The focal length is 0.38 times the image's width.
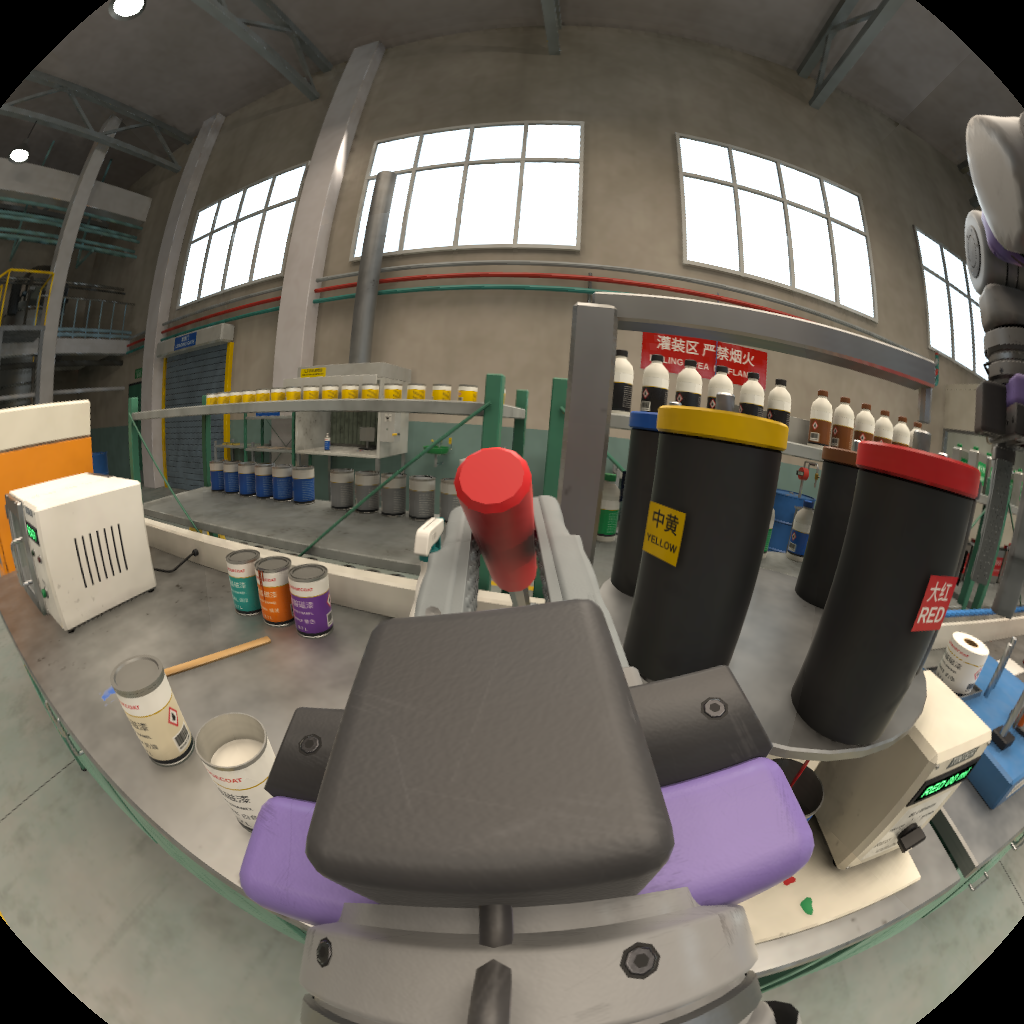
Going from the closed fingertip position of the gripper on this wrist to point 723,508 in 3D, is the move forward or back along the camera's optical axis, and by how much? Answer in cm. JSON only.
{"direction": "forward", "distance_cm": 7.7}

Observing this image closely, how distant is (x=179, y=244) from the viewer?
4.211 m

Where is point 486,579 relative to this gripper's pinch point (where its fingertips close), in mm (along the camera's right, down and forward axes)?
(-54, 147, 693)

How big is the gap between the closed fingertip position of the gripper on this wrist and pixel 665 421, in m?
0.172

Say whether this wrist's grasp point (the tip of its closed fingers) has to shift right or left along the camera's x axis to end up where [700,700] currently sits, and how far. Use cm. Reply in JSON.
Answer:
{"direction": "right", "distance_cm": 3.3}

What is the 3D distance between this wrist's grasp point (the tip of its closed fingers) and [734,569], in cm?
19.0

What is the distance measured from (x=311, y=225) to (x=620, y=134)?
13.479 feet

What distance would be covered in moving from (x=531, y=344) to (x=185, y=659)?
13.468 feet

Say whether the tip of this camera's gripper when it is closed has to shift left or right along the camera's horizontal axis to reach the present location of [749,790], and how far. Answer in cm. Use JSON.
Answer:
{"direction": "right", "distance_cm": 3.5}

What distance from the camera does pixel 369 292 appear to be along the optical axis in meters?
3.741

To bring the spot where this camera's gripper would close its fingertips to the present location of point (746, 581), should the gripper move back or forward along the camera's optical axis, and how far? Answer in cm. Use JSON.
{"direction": "forward", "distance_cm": 9.0}

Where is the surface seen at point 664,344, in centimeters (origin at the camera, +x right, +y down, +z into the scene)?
(163.2, -179.2, 373.1)

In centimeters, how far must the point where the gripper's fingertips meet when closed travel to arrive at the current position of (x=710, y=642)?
21.1

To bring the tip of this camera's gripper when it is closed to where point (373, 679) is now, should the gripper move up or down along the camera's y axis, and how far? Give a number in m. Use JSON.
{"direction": "down", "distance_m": 0.016}

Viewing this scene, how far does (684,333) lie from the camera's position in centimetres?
23.1

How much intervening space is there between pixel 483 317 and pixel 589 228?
63.71 inches

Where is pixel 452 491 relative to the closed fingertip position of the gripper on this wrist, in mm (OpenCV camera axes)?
(-178, -65, 1019)

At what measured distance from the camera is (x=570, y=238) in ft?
11.824

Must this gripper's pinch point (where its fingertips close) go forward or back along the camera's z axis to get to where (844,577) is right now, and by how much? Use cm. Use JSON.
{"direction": "forward", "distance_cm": 4.5}

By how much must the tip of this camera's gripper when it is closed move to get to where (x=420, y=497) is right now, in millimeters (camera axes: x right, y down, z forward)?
(-283, -48, 1038)
